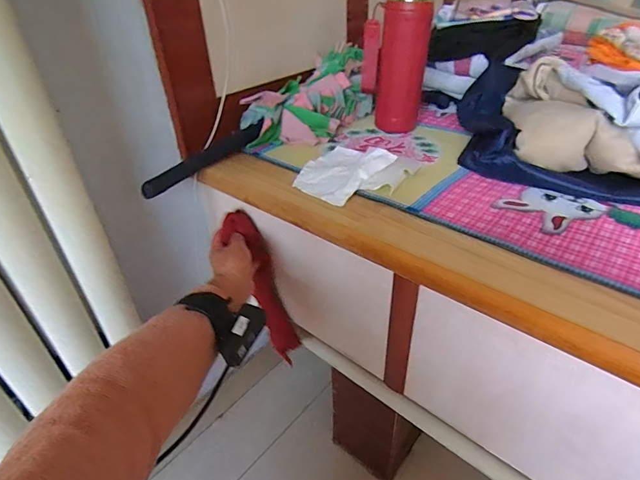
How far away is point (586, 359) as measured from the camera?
34.5 centimetres

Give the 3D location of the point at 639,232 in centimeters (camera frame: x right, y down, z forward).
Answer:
(34.8, -0.8, 43.8)

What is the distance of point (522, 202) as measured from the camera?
50.0cm

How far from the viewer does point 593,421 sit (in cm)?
40.8

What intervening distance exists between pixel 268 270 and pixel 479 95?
0.481 m

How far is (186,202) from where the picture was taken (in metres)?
0.665

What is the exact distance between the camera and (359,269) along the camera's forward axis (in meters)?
0.716

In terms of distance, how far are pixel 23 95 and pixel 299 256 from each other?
1.443ft

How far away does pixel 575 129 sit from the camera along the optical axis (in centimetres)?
50.8

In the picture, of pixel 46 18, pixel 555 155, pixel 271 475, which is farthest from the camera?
pixel 271 475

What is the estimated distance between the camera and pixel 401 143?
0.690 metres

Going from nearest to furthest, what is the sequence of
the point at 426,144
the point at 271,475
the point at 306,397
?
the point at 426,144, the point at 271,475, the point at 306,397

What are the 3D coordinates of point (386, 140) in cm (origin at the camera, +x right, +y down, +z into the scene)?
(11.5, -17.4, 70.1)

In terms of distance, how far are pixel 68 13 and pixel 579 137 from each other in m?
0.639

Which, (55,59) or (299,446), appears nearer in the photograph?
(55,59)

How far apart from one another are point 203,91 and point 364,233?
377 mm

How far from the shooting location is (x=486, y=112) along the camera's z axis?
0.697 metres

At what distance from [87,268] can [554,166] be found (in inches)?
24.76

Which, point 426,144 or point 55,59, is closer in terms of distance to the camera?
point 55,59

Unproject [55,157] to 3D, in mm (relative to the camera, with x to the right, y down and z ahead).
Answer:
(-292, -91, 444)

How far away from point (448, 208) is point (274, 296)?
34.5cm

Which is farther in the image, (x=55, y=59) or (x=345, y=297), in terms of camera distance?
(x=345, y=297)

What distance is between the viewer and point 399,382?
59.2 centimetres
